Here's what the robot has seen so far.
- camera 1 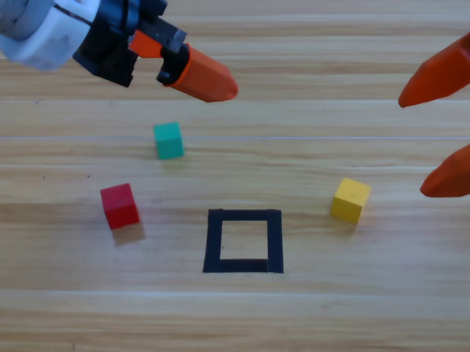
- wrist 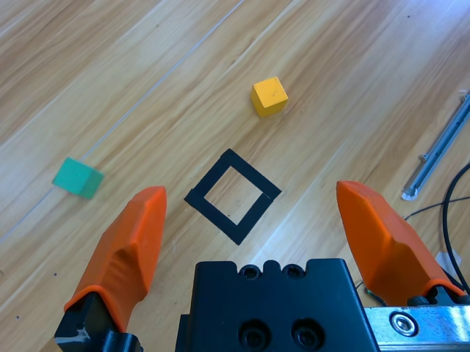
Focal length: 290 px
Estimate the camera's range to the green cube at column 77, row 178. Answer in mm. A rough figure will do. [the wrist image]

About 377 mm.

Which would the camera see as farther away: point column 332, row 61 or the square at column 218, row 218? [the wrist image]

Point column 332, row 61 lies farther out.

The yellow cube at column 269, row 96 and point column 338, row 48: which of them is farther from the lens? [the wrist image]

Point column 338, row 48.

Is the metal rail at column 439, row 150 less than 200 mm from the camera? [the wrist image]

no

